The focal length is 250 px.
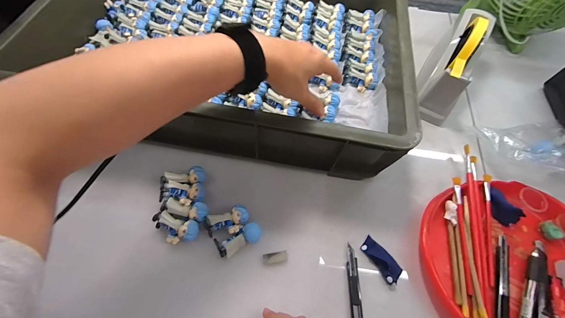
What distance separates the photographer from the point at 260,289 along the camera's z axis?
1.129 feet

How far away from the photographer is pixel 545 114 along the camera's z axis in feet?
1.617

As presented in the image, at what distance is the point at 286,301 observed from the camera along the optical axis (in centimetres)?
33.9

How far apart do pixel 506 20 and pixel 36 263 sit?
792mm

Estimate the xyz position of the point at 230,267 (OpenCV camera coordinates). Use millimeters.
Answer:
(-72, 150, 351)

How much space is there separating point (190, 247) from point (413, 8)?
737 mm

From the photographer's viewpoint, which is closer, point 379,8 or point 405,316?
point 405,316

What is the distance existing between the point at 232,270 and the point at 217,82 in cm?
25.8

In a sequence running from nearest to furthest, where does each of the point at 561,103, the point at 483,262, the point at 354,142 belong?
1. the point at 354,142
2. the point at 483,262
3. the point at 561,103

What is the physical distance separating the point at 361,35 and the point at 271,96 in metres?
0.245

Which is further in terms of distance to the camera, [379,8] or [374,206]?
[379,8]

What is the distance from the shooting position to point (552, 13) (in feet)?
1.565

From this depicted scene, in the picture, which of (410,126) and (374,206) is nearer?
(410,126)

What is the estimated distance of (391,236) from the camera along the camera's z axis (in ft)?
1.255

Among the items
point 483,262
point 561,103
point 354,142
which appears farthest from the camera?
point 561,103

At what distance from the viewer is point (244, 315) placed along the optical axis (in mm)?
332

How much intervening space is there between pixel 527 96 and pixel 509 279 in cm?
38.5

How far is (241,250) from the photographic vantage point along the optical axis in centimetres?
35.9

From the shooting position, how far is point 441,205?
40.0cm

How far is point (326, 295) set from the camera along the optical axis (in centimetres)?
34.4

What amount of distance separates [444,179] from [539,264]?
0.525 ft

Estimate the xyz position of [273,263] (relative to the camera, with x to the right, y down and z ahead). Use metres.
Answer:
(-0.012, 0.145, 0.354)

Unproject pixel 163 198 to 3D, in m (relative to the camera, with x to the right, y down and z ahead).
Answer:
(-0.171, 0.057, 0.363)
